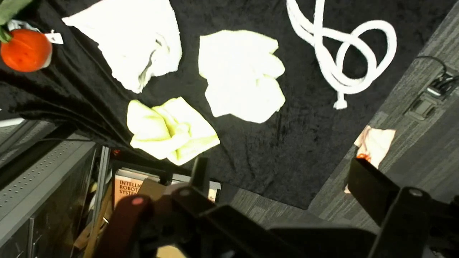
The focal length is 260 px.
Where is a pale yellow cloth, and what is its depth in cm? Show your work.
Pixel: (240, 74)
Opposite edges: (241, 30), (242, 119)
Size in pixels = √((242 − 241)² + (119 − 30)²) = 89 px
Real size ≈ 17.6 cm
Distance = focal length × real size / size in pixels = 260 × 17.6 / 89 = 51.4 cm
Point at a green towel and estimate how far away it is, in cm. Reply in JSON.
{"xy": [172, 132], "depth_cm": 55.8}
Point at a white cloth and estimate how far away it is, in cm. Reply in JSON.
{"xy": [136, 39], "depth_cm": 47.9}
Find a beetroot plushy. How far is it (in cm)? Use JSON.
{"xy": [26, 51], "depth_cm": 47.2}
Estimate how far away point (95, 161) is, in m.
1.587
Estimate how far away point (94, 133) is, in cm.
58.7
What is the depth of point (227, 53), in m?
0.485
